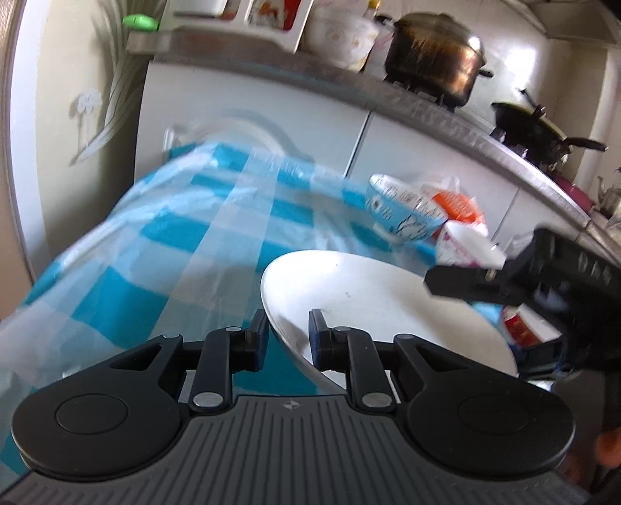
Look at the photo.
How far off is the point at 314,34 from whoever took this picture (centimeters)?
36.7 cm
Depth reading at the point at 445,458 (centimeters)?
3.7 cm
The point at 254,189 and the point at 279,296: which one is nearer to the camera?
the point at 279,296
